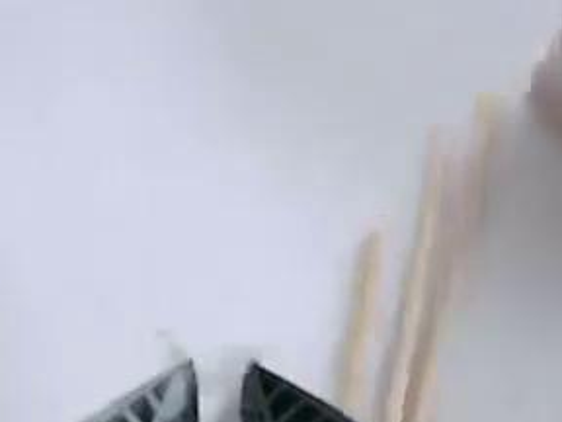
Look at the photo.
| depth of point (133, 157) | 30.9 cm |
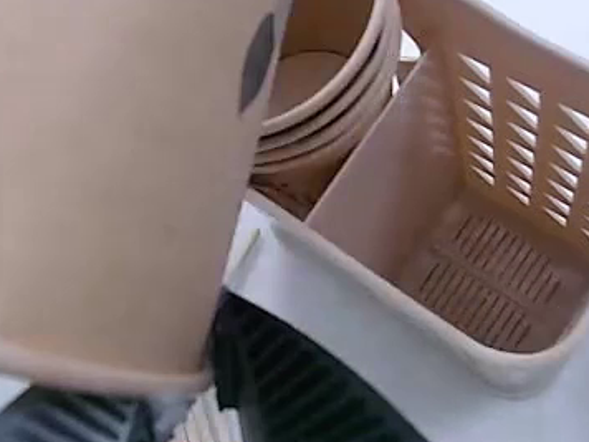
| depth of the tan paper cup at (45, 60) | 12.1 cm |
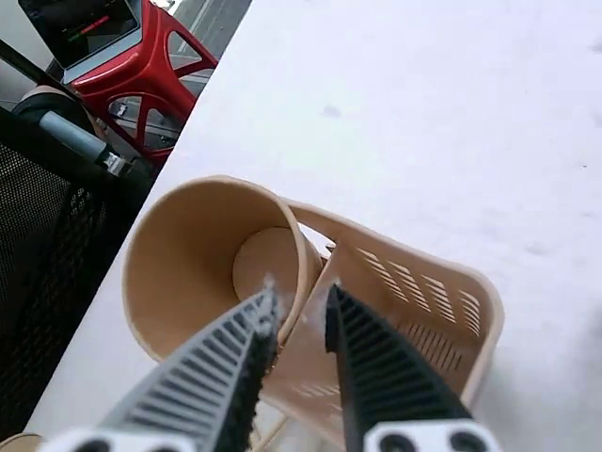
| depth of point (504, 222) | 29.4 cm |
